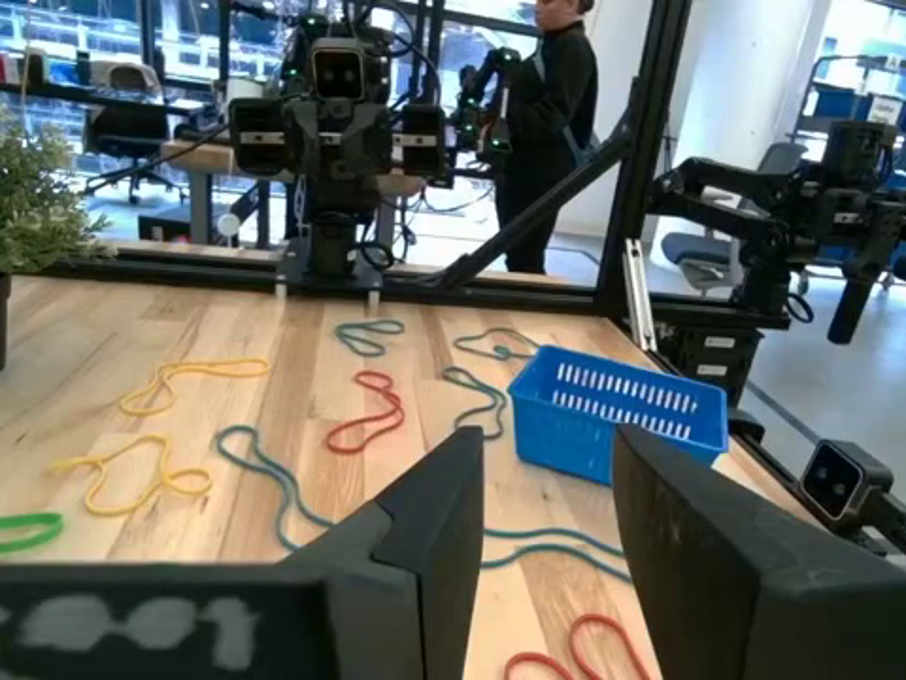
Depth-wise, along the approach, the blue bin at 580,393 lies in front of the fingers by 15.2 inches.
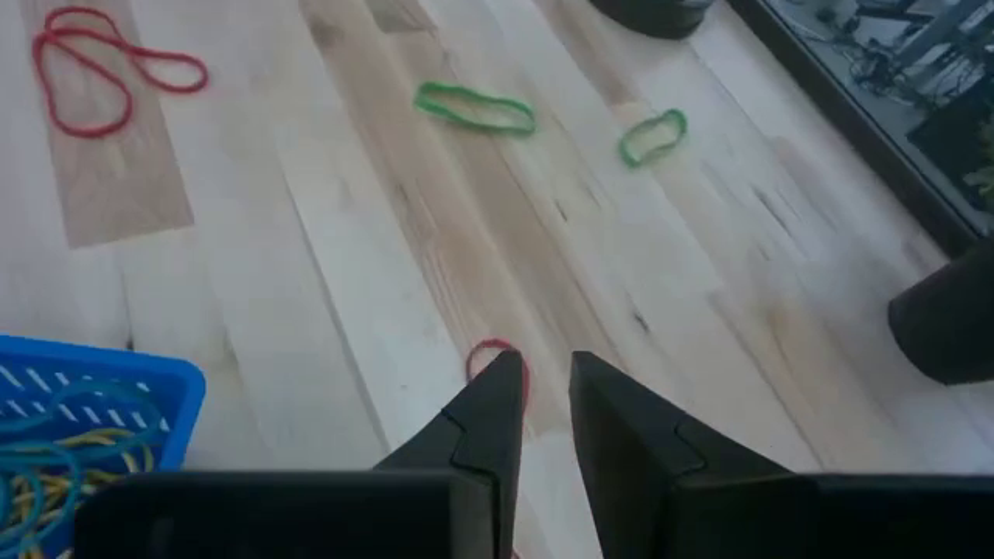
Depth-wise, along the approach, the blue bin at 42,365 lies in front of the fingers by 1.0 inches.
